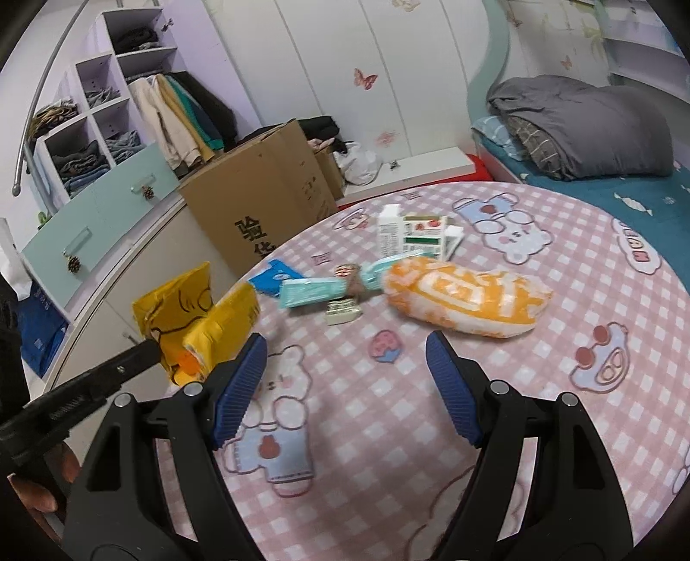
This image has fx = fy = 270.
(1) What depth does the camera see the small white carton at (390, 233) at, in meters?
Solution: 0.259 meters from the camera.
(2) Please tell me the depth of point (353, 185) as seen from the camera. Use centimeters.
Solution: Close to 127.1 centimeters.
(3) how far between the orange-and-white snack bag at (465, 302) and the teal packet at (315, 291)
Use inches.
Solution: Straight line: 5.3 inches.
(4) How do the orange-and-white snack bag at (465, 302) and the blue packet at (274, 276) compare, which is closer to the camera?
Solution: Looks like the orange-and-white snack bag.
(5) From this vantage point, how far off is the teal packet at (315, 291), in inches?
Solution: 9.5 inches.
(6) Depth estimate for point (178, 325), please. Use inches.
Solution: Point (178, 325) sits about 6.3 inches away.
